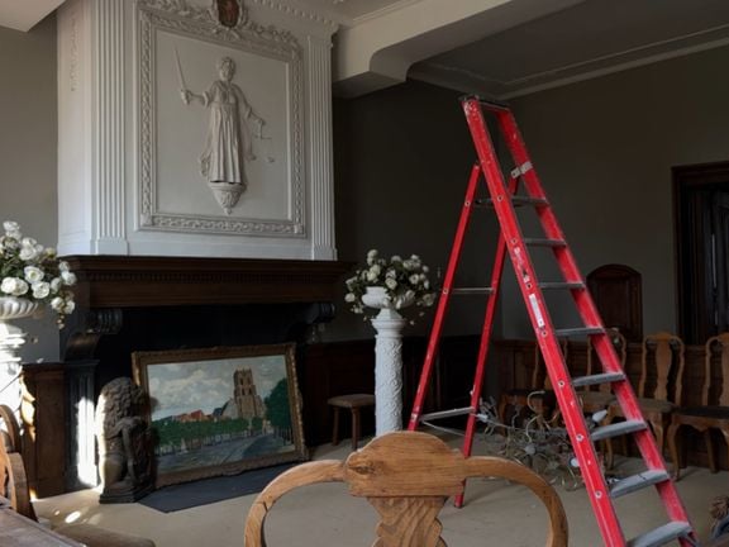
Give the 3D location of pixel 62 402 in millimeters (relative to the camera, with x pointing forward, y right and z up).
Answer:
(5037, -1981, -845)

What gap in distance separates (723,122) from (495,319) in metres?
3.10

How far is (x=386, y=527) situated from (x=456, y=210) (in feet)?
22.2

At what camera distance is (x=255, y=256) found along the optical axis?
562 centimetres

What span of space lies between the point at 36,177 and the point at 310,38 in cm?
236

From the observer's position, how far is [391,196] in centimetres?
740

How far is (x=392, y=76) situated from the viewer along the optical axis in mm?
6437

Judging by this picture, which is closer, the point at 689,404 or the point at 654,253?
the point at 689,404

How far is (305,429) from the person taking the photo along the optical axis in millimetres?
6414

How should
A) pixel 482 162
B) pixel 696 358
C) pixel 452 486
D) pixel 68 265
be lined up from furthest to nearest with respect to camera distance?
1. pixel 696 358
2. pixel 68 265
3. pixel 482 162
4. pixel 452 486

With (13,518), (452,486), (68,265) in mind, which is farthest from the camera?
(68,265)

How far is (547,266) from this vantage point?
7993 millimetres

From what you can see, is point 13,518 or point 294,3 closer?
point 13,518

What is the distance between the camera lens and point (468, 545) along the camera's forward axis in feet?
12.8

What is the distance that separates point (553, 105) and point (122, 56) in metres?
4.77

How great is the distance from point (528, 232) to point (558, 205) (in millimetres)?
444

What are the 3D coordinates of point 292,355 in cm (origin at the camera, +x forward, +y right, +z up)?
(606, -57, -66)

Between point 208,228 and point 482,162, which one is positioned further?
point 208,228

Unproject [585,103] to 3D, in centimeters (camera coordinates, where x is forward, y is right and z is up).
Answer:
(778, 233, 179)

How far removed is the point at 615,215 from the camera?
7551 mm

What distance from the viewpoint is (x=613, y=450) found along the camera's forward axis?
19.6ft

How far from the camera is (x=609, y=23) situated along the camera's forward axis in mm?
6408

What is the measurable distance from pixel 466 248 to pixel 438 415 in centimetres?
382
